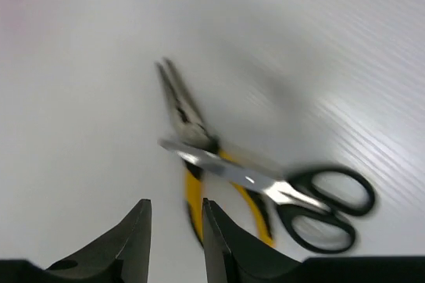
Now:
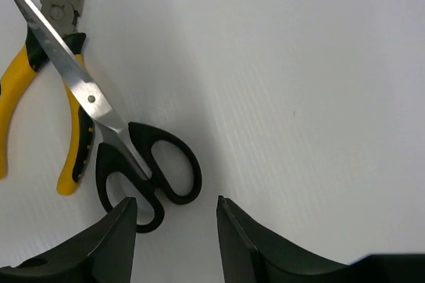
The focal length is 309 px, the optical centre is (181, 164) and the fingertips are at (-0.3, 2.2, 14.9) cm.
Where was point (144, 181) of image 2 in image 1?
[326, 215]
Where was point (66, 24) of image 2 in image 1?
[201, 139]
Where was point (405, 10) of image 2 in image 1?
out of view
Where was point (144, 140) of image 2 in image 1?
[301, 182]
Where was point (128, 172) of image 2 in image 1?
[308, 213]
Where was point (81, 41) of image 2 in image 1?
[217, 141]
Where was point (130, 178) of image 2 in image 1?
[313, 217]
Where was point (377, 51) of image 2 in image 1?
out of view
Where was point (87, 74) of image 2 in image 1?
[237, 165]
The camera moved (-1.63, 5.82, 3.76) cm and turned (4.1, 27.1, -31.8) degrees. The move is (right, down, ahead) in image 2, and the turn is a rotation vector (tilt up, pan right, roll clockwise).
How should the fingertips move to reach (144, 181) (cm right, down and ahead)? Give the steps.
In image 1: (326, 215)
Lens distortion: small
Corrected for the turn = (326, 215) rotated by (-4.1, -27.1, 31.8) degrees = (128, 260)
Shift in y = 260 - 181 = 79 px
Pixels from centre = 260 - 164 = 96 px
Depth = (focal length * move down - pixels from centre * move ahead) / shift = (309 * 5.82 - 96 * 3.76) / 79 = (1798.38 - 360.96) / 79 = 1437.42 / 79 = 18.2 cm
Right of the camera = (x - centre x) * depth / focal length = (144 - 181) * 18.2 / 309 = -2.2 cm
Down from the camera = (y - centre y) * depth / focal length = (181 - 164) * 18.2 / 309 = 1.0 cm
Offset = (right, down, depth) - fingertips = (-2.2, 1.0, 18.2) - (-0.3, 2.2, 14.9) = (-1.9, -1.2, 3.3) cm
Between the fingers? no
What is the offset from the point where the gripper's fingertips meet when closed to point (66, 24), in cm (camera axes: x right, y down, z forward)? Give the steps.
In image 1: (201, 139)
Lens distortion: small
Corrected for the turn = (201, 139) rotated by (-4.1, -27.1, 31.8) degrees = (61, 132)
Shift in y = 132 - 24 = 108 px
Pixels from centre = 132 - 164 = -32 px
Depth = (focal length * move down - pixels from centre * move ahead) / shift = (309 * 5.82 - (-32) * 3.76) / 108 = (1798.38 - (-120.32)) / 108 = 1918.7 / 108 = 17.8 cm
Right of the camera = (x - centre x) * depth / focal length = (66 - 181) * 17.8 / 309 = -6.6 cm
Down from the camera = (y - centre y) * depth / focal length = (24 - 164) * 17.8 / 309 = -8.1 cm
Offset = (right, down, depth) - fingertips = (-6.6, -8.1, 17.8) - (-0.3, 2.2, 14.9) = (-6.3, -10.3, 2.9) cm
Between the fingers? no
